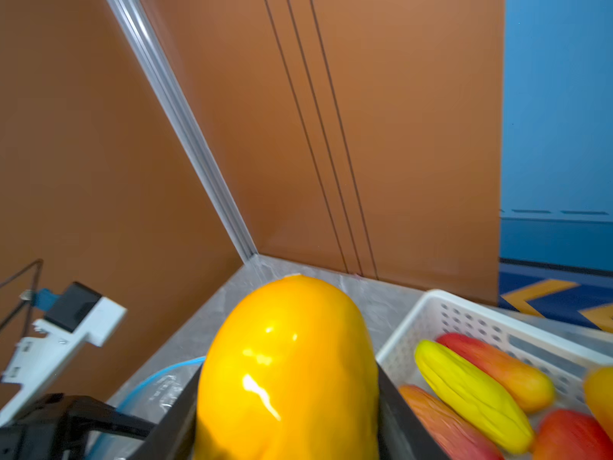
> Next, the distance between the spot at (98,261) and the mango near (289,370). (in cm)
About 63.4 cm.
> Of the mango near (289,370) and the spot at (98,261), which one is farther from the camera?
The spot at (98,261) is more distant.
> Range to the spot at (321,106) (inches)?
Roughly 16.5 in.
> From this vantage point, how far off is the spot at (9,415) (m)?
It's about 0.157 m away.
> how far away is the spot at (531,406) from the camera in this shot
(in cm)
The spot at (531,406) sits about 28.8 cm away.
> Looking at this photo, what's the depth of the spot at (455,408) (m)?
Close to 0.296 m.
